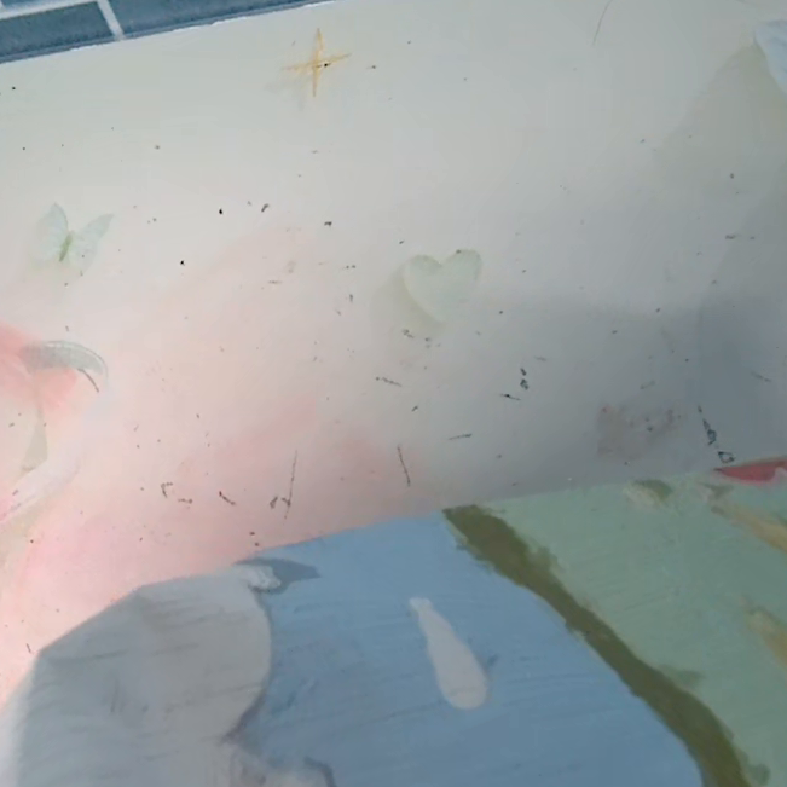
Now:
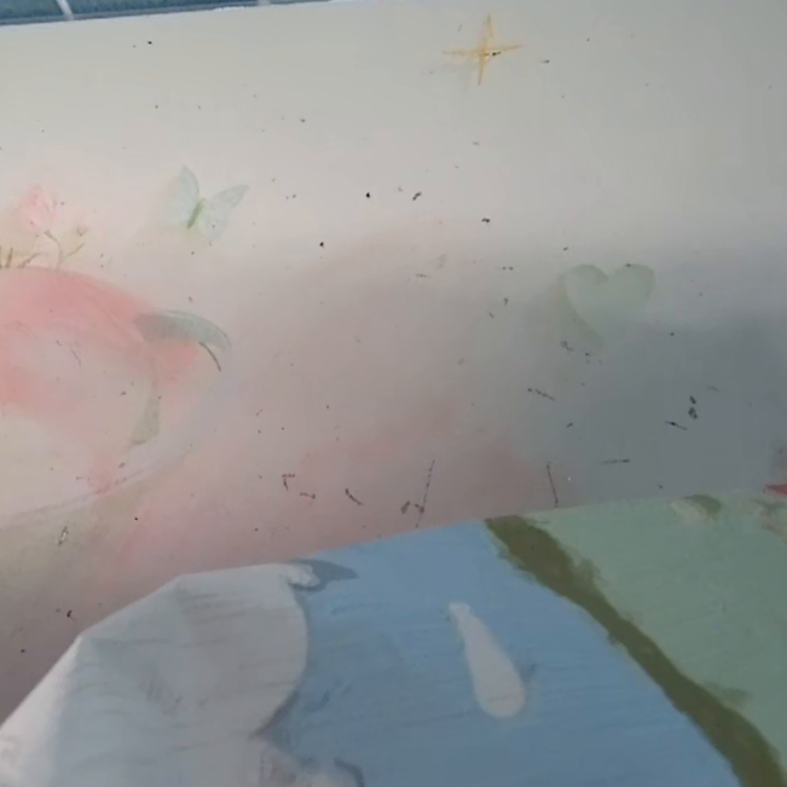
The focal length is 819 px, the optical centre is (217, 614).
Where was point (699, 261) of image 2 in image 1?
[521, 241]
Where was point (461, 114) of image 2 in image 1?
[300, 125]
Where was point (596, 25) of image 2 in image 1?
[415, 29]
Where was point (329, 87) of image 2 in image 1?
[179, 113]
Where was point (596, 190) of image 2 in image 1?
[425, 184]
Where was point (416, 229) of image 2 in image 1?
[266, 238]
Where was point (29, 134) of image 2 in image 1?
out of view
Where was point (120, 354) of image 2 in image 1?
[7, 388]
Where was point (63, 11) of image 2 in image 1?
out of view
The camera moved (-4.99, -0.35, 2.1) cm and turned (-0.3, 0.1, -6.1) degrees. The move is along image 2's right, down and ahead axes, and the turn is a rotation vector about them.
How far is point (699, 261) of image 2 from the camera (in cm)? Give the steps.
Match in image 1: (521, 241)
Lens distortion: small, but non-square pixels can throw off triangulation
Estimated depth ≈ 33.5 cm
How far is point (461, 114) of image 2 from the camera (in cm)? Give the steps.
Match in image 1: (300, 125)
Lens distortion: small, but non-square pixels can throw off triangulation
Estimated depth ≈ 38.2 cm
